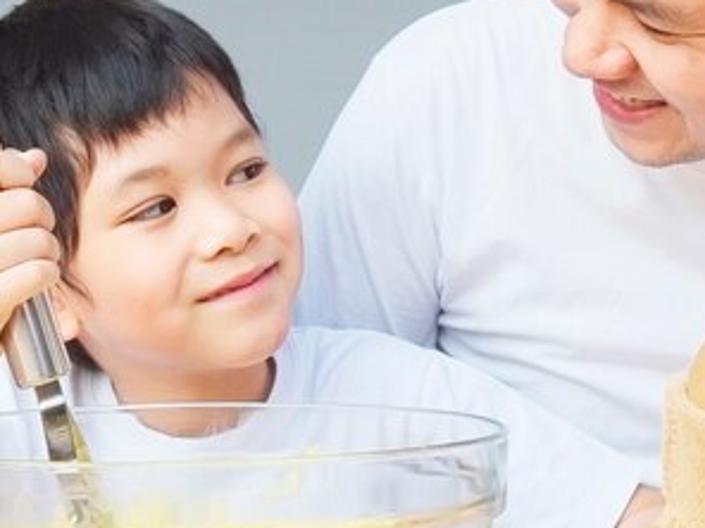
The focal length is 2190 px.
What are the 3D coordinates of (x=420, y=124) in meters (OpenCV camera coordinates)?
(0.06, -0.11, 1.81)

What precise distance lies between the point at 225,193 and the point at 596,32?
0.31 metres

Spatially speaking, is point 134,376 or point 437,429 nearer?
point 437,429

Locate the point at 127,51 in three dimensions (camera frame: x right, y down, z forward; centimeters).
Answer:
(-16, -15, 159)

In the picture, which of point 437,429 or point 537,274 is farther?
point 537,274

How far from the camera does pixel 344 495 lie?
105 centimetres

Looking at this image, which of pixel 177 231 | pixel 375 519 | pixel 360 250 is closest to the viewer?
pixel 375 519

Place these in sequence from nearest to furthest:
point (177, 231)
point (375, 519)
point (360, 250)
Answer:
point (375, 519), point (177, 231), point (360, 250)

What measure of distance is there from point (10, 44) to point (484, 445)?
0.72m

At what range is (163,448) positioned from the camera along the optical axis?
1.24m

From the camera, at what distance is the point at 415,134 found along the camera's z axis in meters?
1.81

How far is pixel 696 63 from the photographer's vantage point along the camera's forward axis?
144 cm

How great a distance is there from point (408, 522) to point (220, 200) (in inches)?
22.0

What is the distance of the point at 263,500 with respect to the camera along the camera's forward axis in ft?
3.42

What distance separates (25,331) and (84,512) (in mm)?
156

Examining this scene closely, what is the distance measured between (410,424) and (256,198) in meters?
0.41

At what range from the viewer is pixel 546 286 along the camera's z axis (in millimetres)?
1787

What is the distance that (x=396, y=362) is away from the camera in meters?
1.69

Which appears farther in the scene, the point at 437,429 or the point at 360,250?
the point at 360,250

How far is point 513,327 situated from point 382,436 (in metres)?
0.63

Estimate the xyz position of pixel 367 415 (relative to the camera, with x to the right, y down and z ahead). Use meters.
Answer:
(0.01, 0.08, 1.19)

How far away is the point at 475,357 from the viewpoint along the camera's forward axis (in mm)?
1860

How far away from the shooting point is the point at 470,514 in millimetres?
1062
